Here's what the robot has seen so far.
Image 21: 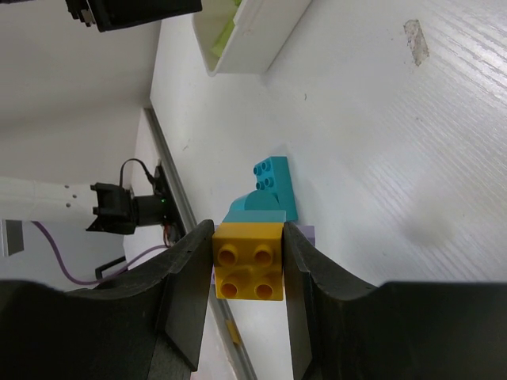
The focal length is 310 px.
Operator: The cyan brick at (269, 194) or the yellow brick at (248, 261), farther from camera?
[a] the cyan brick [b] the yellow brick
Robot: a
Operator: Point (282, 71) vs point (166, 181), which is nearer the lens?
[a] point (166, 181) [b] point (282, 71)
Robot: b
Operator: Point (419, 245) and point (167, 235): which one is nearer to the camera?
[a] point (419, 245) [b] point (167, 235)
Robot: a
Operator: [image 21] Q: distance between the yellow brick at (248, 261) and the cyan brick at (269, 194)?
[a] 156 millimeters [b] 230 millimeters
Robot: a
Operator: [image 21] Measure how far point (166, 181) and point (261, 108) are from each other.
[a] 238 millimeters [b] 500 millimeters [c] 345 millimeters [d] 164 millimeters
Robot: c
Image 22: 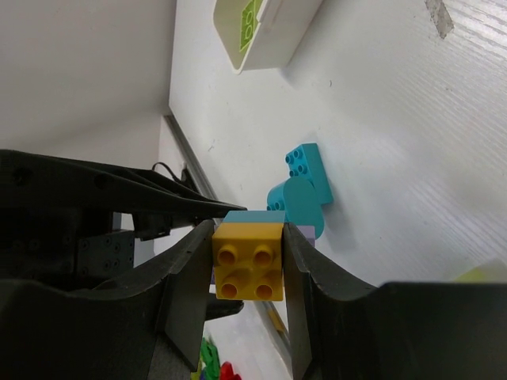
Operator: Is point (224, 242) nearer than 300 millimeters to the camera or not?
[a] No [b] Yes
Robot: b
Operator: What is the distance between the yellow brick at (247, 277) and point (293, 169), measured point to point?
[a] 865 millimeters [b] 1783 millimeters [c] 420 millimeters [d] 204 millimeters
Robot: d
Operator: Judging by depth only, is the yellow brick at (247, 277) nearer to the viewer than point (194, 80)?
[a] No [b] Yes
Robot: b
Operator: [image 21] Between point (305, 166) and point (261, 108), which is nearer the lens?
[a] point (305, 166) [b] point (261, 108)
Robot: a
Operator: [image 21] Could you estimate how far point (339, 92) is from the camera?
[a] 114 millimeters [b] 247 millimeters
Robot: b
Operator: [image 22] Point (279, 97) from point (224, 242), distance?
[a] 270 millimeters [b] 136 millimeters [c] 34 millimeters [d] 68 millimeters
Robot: a
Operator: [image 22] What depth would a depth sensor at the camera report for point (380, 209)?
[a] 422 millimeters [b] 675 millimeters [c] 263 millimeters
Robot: c
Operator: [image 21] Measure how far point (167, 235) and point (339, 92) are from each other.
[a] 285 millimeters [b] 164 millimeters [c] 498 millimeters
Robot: c
